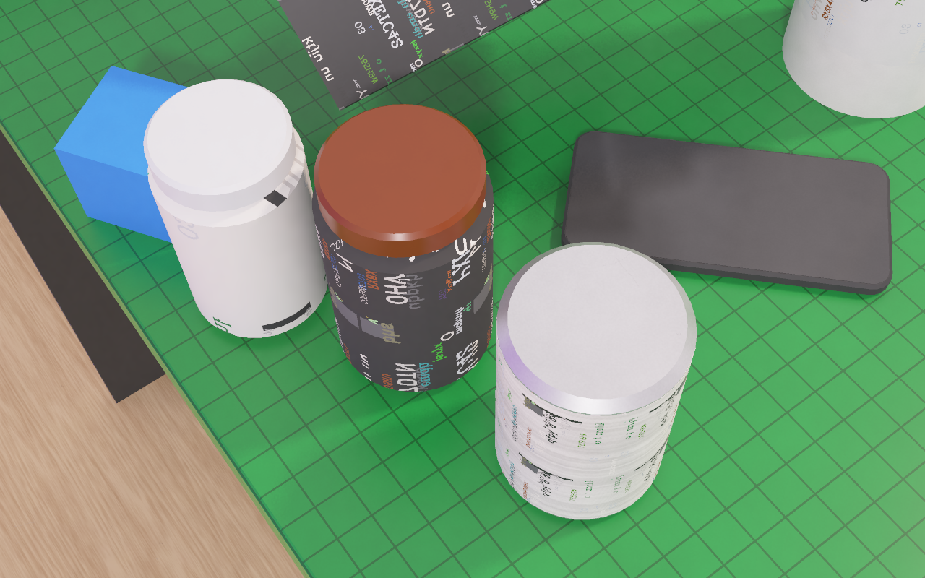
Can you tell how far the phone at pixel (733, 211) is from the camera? Along the camera's viewing axis, the phone at pixel (733, 211) is 58.9 cm out.
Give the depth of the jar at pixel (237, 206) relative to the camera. The camera depth at the jar at pixel (237, 206) is 47.6 cm.
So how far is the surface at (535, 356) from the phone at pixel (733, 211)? The surface at (535, 356) and the phone at pixel (733, 211) are 20.0 cm apart.
